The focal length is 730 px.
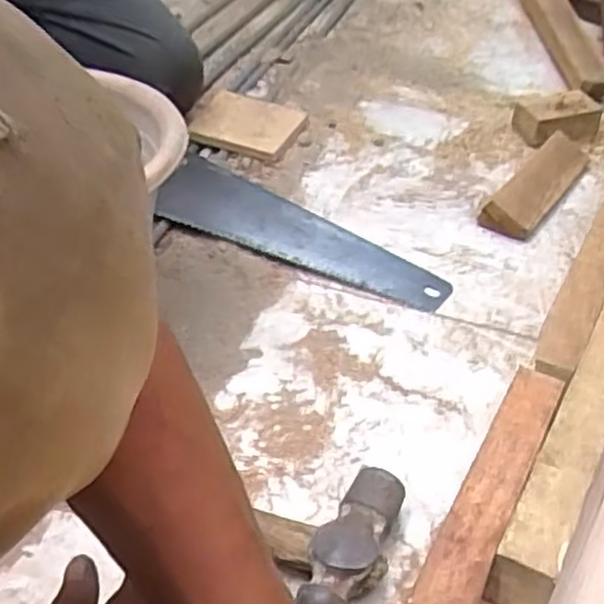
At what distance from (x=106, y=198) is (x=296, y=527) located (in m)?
0.37

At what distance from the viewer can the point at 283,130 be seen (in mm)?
911

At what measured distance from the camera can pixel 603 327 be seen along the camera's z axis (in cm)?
54.2

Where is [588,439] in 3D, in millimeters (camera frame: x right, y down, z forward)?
(191, 91, 471)

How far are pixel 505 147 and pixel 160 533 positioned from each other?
2.524 ft

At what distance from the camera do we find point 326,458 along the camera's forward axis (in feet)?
1.85

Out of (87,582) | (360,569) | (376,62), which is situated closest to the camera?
(87,582)

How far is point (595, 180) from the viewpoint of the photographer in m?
0.86

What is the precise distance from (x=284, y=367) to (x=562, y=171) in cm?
42.9

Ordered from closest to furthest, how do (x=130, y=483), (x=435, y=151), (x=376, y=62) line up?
(x=130, y=483) < (x=435, y=151) < (x=376, y=62)

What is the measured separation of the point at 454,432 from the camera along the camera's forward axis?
57.9cm

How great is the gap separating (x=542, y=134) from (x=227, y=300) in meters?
0.45

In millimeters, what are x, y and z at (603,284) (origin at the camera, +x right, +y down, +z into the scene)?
(245, -14, 582)

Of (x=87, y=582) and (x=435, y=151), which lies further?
(x=435, y=151)

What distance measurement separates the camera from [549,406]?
0.49 m

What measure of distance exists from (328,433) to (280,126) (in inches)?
18.43

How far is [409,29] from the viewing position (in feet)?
4.06

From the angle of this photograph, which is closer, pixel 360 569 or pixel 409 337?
pixel 360 569

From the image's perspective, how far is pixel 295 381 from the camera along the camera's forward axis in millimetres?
626

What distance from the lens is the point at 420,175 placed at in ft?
2.88

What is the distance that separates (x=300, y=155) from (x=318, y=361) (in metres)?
0.35

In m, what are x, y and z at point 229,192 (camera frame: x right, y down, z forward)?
(-0.079, -0.119, 0.822)

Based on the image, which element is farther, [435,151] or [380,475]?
[435,151]
